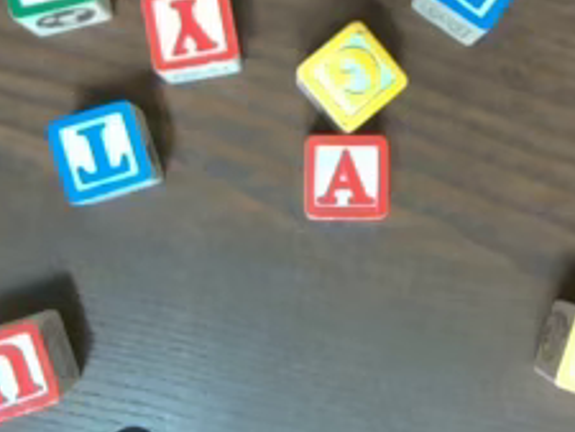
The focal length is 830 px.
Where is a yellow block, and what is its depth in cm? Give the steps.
Pixel: (351, 77)
Opposite edges: (318, 105), (384, 49)
Apparent size = √((384 - 318)² + (105 - 49)²) = 87 px
Actual size ≈ 3.2 cm
Depth = focal length · actual size / apparent size = 830 · 3.2 / 87 = 30.5 cm
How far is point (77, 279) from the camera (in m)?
0.321
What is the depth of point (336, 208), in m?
0.301
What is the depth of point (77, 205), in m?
0.321
